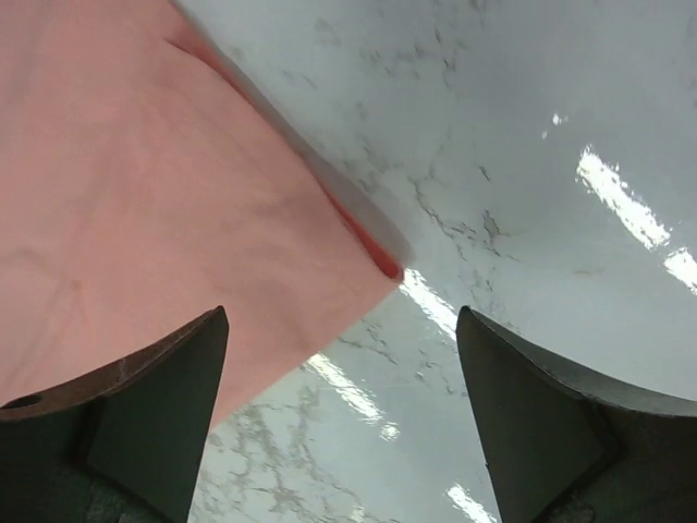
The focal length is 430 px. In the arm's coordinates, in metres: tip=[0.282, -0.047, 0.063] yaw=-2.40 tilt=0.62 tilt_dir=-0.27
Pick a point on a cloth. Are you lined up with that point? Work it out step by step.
Cloth: pixel (158, 206)
Going straight down, the gripper lands at: (380, 271)
Gap right in the picture: about -0.121 m
Gap up in the picture: about 0.022 m
Picture right, in the arm's axes = (cos(yaw), sin(yaw)) = (cos(-2.40), sin(-2.40)) = (-0.737, -0.675)
Picture up, in the arm's axes = (-sin(yaw), cos(yaw)) = (0.675, -0.737)
Move = gap right * picture right + gap up * picture up = -0.121 * (-0.737, -0.675) + 0.022 * (0.675, -0.737) = (0.104, 0.065) m
Target = tip + move = (0.282, -0.047) + (0.104, 0.065) = (0.386, 0.018) m
Length of the move = sqrt(0.104^2 + 0.065^2) = 0.123 m
Lined up (within 0.02 m)? 0.123 >= 0.02, so no
